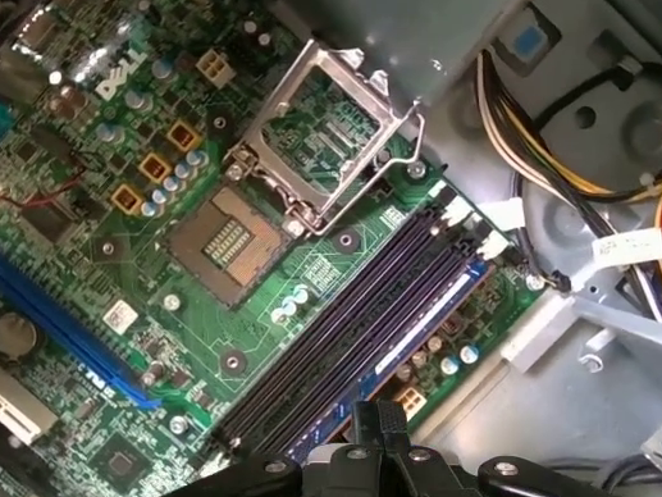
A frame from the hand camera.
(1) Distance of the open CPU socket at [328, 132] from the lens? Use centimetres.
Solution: Around 22 cm
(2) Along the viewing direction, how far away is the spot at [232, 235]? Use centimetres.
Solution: Around 22 cm
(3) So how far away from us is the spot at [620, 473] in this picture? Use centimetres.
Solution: Around 22 cm
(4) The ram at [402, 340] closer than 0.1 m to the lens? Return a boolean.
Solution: False
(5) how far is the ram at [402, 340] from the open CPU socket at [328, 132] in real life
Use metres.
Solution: Around 0.09 m
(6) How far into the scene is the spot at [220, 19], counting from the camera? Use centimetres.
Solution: Around 22 cm
